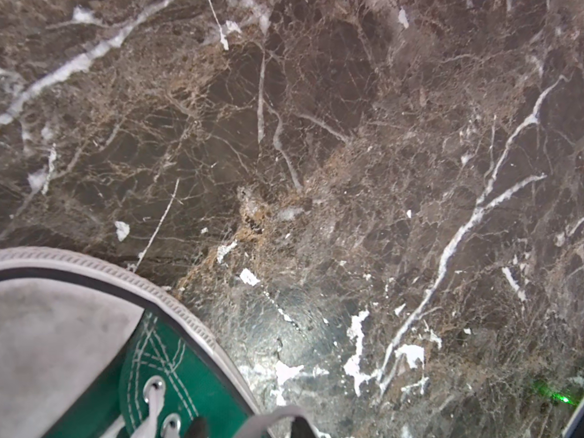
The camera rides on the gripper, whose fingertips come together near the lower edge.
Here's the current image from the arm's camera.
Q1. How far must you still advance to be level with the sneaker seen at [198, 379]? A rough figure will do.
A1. 4 centimetres

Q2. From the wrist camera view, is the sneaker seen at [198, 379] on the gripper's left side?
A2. yes

